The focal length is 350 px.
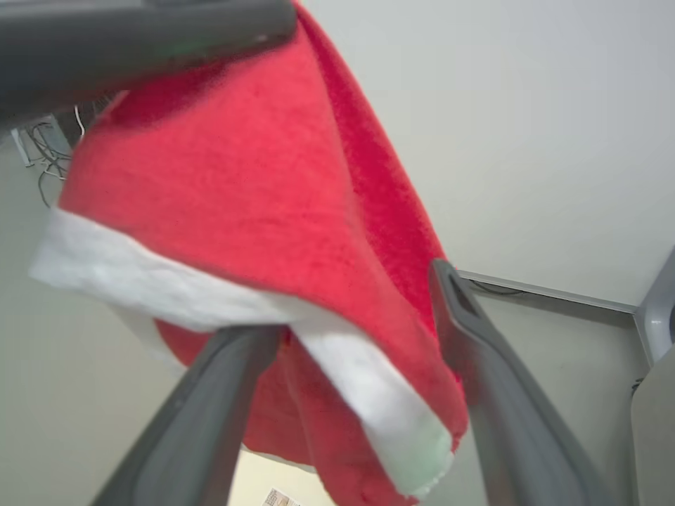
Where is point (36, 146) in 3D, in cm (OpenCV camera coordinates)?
(-138.1, -48.9, 161.5)

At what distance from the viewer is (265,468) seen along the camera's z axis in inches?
19.86

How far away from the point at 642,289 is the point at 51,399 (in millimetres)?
1094

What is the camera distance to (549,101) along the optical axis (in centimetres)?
46.3

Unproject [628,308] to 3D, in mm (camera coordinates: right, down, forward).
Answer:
(546, 104, 594)

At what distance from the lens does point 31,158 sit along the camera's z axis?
162.2 cm

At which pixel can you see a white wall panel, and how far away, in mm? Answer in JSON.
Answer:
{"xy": [548, 140], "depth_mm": 492}

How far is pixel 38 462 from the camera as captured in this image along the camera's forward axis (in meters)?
0.563

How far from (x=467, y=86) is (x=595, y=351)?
54.1 centimetres

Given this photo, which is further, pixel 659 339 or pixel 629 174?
pixel 659 339

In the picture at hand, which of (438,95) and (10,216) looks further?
(10,216)

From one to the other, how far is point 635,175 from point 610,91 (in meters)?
0.134

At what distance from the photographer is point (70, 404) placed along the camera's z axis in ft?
2.091

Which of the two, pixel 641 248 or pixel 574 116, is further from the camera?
pixel 641 248

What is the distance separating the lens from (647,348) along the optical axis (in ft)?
1.764

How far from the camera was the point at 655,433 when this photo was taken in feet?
1.108

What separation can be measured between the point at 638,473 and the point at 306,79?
52.7 centimetres

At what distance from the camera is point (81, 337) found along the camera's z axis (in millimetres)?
766

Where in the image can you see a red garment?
(253, 211)
